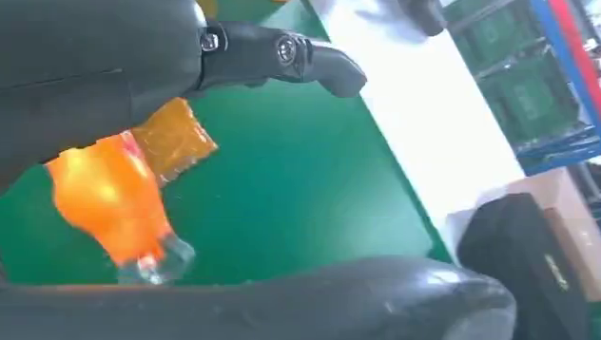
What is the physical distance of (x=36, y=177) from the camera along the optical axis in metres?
0.309

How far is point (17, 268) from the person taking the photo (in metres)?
0.276

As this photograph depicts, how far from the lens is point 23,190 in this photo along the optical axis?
11.76 inches

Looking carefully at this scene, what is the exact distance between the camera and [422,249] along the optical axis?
0.685 m

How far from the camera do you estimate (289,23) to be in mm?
657
